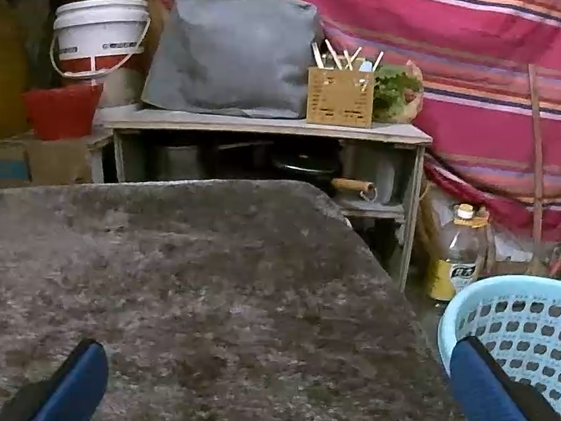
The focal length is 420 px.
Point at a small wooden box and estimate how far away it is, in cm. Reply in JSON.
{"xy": [340, 97], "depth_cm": 90.2}
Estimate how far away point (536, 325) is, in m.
0.37
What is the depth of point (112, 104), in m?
1.10
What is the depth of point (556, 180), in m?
1.26
